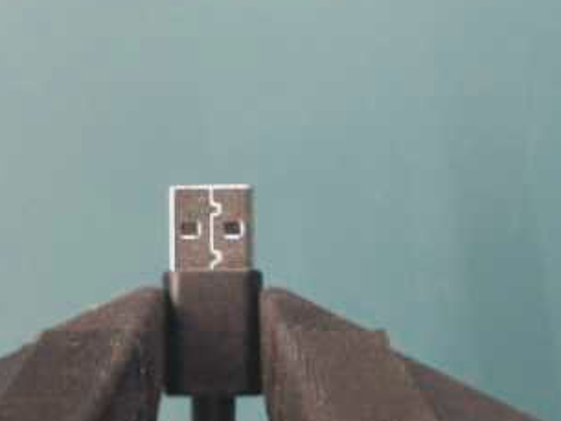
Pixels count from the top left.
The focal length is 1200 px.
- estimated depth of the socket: not in this picture
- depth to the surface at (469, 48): 8.8 in
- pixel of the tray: not in this picture
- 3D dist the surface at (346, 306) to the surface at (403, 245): 0.6 in
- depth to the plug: 6.2 in
